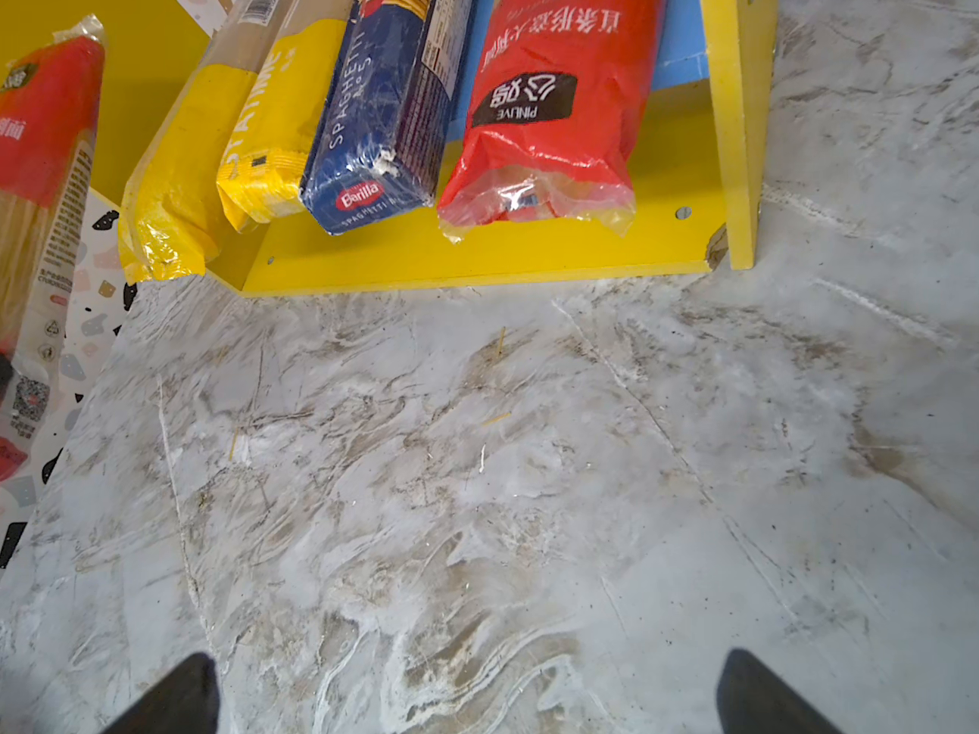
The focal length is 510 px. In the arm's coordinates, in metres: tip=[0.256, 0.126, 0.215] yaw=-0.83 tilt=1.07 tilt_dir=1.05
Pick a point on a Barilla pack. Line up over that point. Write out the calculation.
Barilla pack: pixel (371, 178)
Where the gripper would land: (665, 690)
Error right in the image ≈ -0.062 m
Error up in the image ≈ 0.193 m
Image right, in the arm's axes = (cos(yaw), sin(yaw)) = (cos(-0.83), sin(-0.83)) = (0.675, -0.738)
Image up, in the arm's axes = (-sin(yaw), cos(yaw)) = (0.738, 0.675)
Move = error right × image right + error up × image up = -0.062 × (0.675, -0.738) + 0.193 × (0.738, 0.675) = (0.101, 0.176) m
Target = tip + move = (0.256, 0.126) + (0.101, 0.176) = (0.357, 0.302) m
Distance to move = √(0.101² + 0.176²) = 0.203 m
Lined up to begin with (within 0.02 m)? 0.203 ≥ 0.02, so no
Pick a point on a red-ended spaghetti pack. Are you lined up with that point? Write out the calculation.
Red-ended spaghetti pack: pixel (563, 81)
Where the gripper would land: (665, 690)
Error right in the image ≈ 0.032 m (measured parallel to the ground, though from here the point appears left of the landing spot)
Error up in the image ≈ 0.178 m
Image right, in the arm's axes = (cos(yaw), sin(yaw)) = (cos(-0.83), sin(-0.83)) = (0.675, -0.738)
Image up, in the arm's axes = (-sin(yaw), cos(yaw)) = (0.738, 0.675)
Move = error right × image right + error up × image up = 0.032 × (0.675, -0.738) + 0.178 × (0.738, 0.675) = (0.153, 0.097) m
Target = tip + move = (0.256, 0.126) + (0.153, 0.097) = (0.409, 0.223) m
Distance to move = √(0.153² + 0.097²) = 0.181 m
Lined up (within 0.02 m)? 0.181 ≥ 0.02, so no
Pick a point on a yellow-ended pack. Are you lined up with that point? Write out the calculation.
Yellow-ended pack: pixel (265, 160)
Where the gripper would land: (665, 690)
Error right in the image ≈ -0.132 m
Error up in the image ≈ 0.239 m
Image right, in the arm's axes = (cos(yaw), sin(yaw)) = (cos(-0.83), sin(-0.83)) = (0.675, -0.738)
Image up, in the arm's axes = (-sin(yaw), cos(yaw)) = (0.738, 0.675)
Move = error right × image right + error up × image up = -0.132 × (0.675, -0.738) + 0.239 × (0.738, 0.675) = (0.087, 0.259) m
Target = tip + move = (0.256, 0.126) + (0.087, 0.259) = (0.343, 0.385) m
Distance to move = √(0.087² + 0.259²) = 0.273 m
Lined up (within 0.02 m)? 0.273 ≥ 0.02, so no
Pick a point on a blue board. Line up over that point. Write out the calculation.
Blue board: pixel (684, 40)
Where the gripper would land: (665, 690)
Error right in the image ≈ 0.077 m
Error up in the image ≈ 0.217 m
Image right, in the arm's axes = (cos(yaw), sin(yaw)) = (cos(-0.83), sin(-0.83)) = (0.675, -0.738)
Image up, in the arm's axes = (-sin(yaw), cos(yaw)) = (0.738, 0.675)
Move = error right × image right + error up × image up = 0.077 × (0.675, -0.738) + 0.217 × (0.738, 0.675) = (0.212, 0.090) m
Target = tip + move = (0.256, 0.126) + (0.212, 0.090) = (0.468, 0.216) m
Distance to move = √(0.212² + 0.090²) = 0.230 m
Lined up to begin with (within 0.02 m)? 0.230 ≥ 0.02, so no
